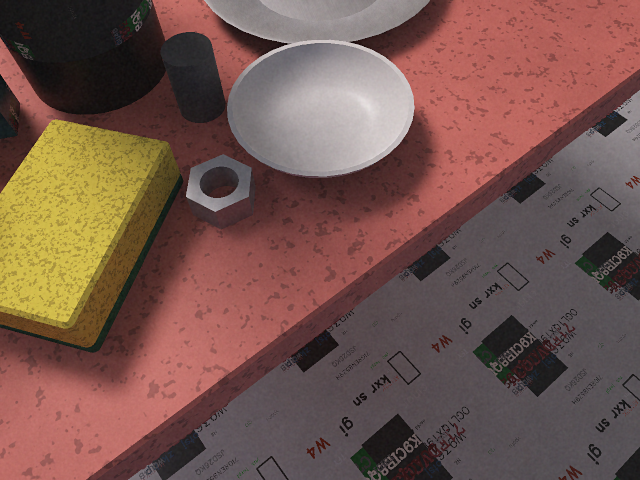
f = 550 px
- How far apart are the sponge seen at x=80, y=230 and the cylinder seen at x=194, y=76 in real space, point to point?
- about 10.5 centimeters
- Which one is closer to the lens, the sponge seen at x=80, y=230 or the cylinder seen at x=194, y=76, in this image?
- the sponge
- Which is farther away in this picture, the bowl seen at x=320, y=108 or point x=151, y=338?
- the bowl seen at x=320, y=108
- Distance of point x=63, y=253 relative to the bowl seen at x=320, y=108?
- about 16.3 centimeters
